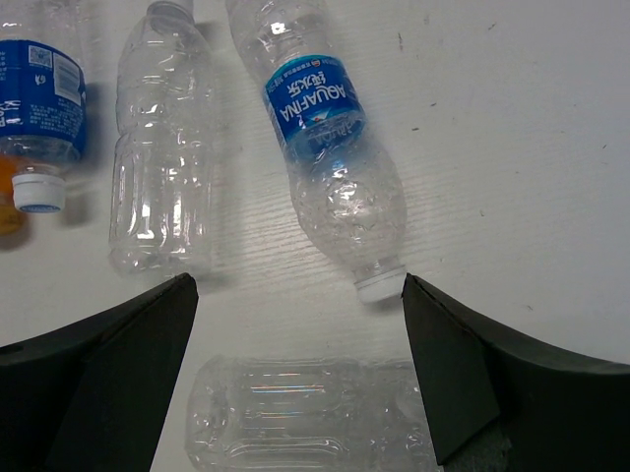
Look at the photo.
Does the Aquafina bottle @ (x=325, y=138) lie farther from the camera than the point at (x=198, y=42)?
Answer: no
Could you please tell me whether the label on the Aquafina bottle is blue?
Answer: Yes, it's blue.
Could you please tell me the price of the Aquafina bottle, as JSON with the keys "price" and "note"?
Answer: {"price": null, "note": "The price can't be told from the photo."}
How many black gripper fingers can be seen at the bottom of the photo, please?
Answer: There are two black gripper fingers.
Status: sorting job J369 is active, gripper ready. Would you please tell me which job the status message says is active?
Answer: Job J369
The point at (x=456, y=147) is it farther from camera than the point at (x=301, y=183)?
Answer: yes
